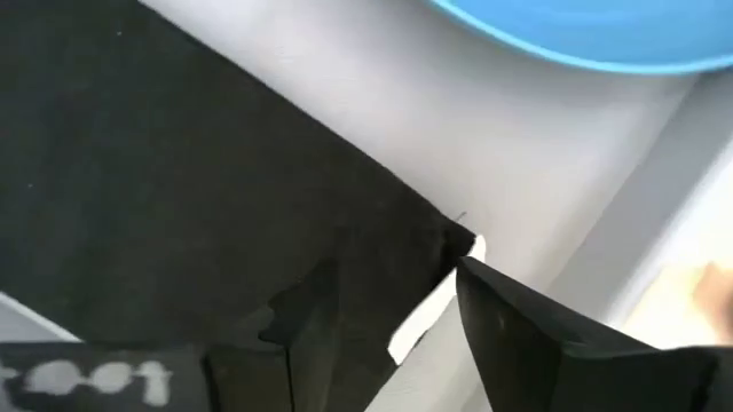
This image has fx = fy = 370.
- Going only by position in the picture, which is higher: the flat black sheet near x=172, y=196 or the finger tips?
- the flat black sheet near x=172, y=196
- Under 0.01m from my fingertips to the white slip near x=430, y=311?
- no
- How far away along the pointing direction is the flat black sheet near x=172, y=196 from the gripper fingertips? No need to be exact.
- 4cm
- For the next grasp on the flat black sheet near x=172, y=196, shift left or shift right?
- left
